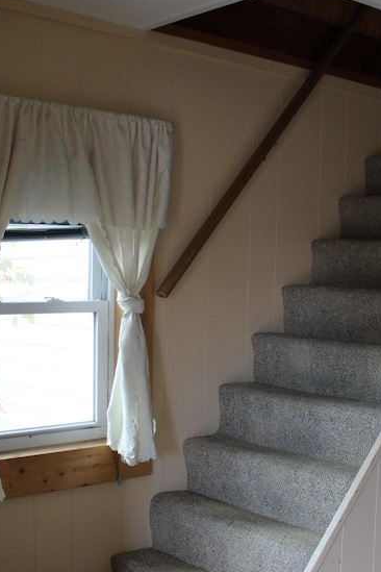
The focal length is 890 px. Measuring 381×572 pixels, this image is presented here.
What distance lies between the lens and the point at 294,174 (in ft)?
13.3

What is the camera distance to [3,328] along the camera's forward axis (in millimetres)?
3186

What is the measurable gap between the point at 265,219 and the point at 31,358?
4.13 ft

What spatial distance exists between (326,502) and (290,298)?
1.14 meters

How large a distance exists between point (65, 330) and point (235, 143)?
3.66ft

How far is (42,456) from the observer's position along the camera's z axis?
10.5ft

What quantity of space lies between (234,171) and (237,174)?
2cm

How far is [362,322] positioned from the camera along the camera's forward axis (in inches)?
149

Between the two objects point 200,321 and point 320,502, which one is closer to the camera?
point 320,502

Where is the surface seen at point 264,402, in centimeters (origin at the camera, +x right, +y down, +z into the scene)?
(30, 47, 356)

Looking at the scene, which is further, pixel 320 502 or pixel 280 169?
pixel 280 169

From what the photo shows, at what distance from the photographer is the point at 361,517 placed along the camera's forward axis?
2890mm

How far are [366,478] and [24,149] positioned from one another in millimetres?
1595

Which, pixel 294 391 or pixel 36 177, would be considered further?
pixel 294 391

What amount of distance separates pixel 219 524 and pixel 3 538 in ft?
2.54

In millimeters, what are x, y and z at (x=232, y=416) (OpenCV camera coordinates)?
(177, 547, 3719)

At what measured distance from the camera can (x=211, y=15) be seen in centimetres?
369

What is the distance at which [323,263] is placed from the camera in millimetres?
4109

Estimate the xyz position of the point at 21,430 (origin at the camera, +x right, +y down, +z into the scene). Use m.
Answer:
(-0.61, 0.53, 3.24)

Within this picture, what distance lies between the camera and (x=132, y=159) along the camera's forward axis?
3397 millimetres

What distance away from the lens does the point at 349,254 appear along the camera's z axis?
158 inches
